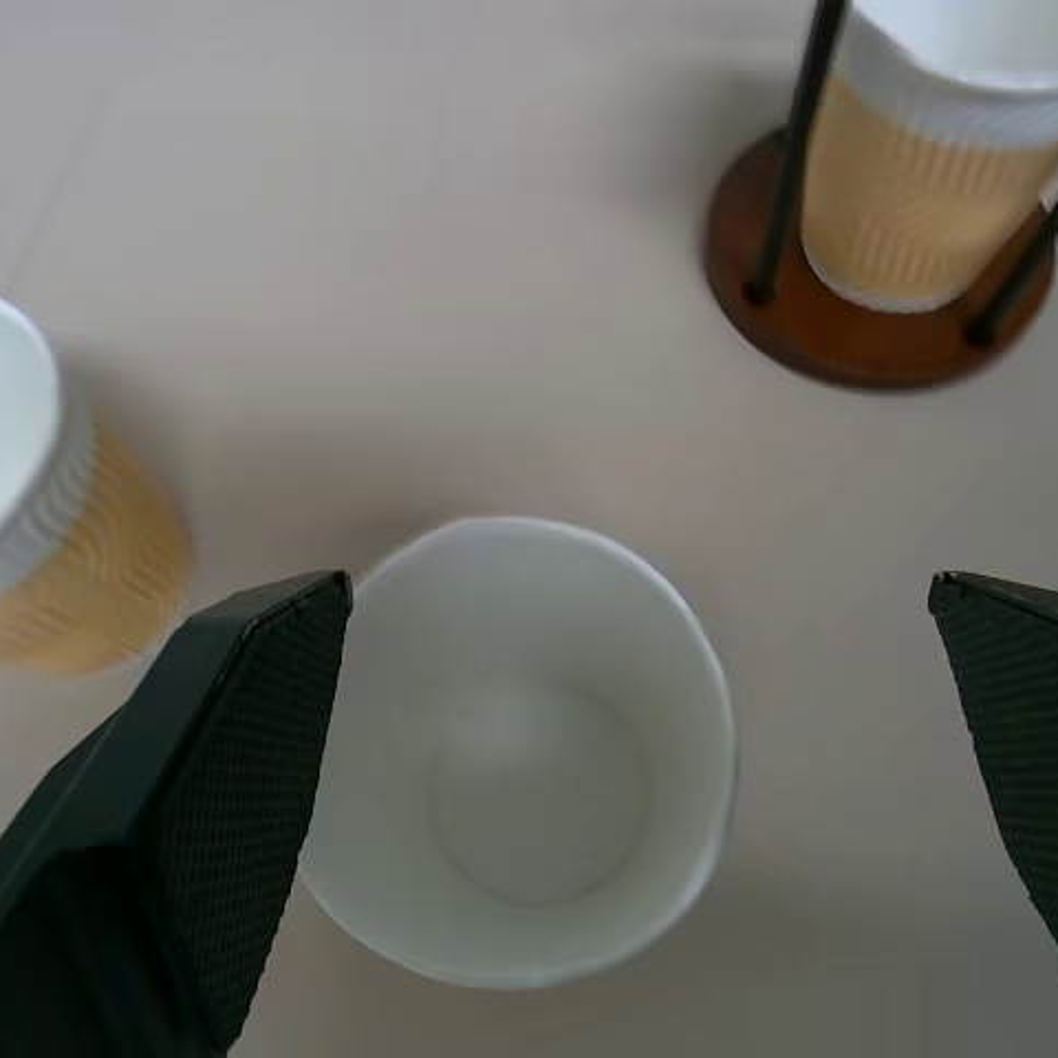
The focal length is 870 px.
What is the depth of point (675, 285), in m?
0.275
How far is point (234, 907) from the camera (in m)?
0.070
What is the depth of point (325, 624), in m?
0.095
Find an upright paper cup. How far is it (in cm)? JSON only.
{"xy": [516, 743], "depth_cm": 22.2}
